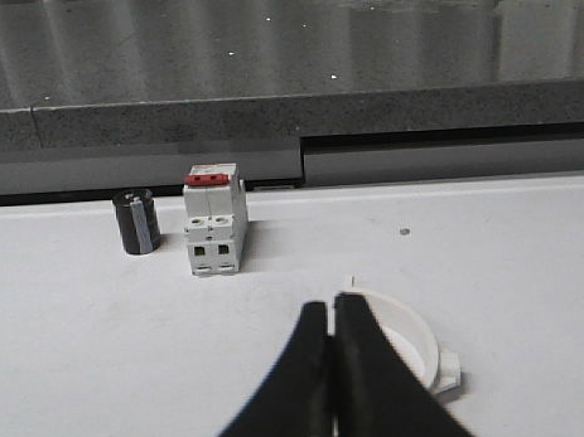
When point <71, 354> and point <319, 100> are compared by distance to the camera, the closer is point <71, 354>.
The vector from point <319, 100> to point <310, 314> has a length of 437 millimetres.
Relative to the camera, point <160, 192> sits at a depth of 592 millimetres.
